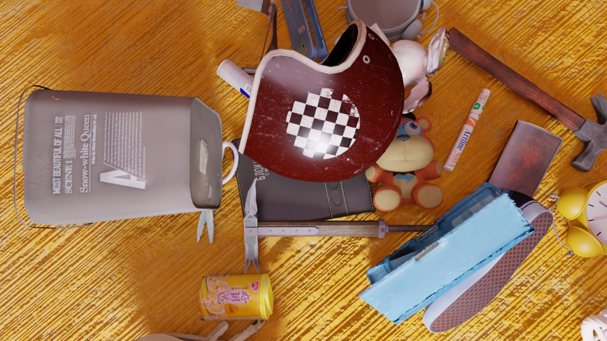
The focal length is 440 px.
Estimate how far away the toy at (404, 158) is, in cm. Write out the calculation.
Endpoints: (404, 116), (404, 203)
True size ≈ 13.2 cm
Apparent size = 203 − 116 = 87 px
Distance from the camera = focal length × true size ÷ apparent size = 440 × 13.2 ÷ 87 = 66.8 cm
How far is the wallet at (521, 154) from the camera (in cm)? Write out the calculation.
Endpoints: (533, 124), (501, 190)
True size ≈ 11.2 cm
Apparent size = √((533 − 501)² + (190 − 124)²) = 73 px
Distance from the camera = focal length × true size ÷ apparent size = 440 × 11.2 ÷ 73 = 67.5 cm
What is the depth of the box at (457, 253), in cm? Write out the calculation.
Endpoints: (372, 307), (514, 203)
True size ≈ 23.8 cm
Apparent size = √((514 − 372)² + (307 − 203)²) = 176 px
Distance from the camera = focal length × true size ÷ apparent size = 440 × 23.8 ÷ 176 = 59.5 cm
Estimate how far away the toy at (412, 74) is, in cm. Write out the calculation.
Endpoints: (373, 24), (411, 111)
True size ≈ 15.2 cm
Apparent size = √((411 − 373)² + (111 − 24)²) = 95 px
Distance from the camera = focal length × true size ÷ apparent size = 440 × 15.2 ÷ 95 = 70.4 cm
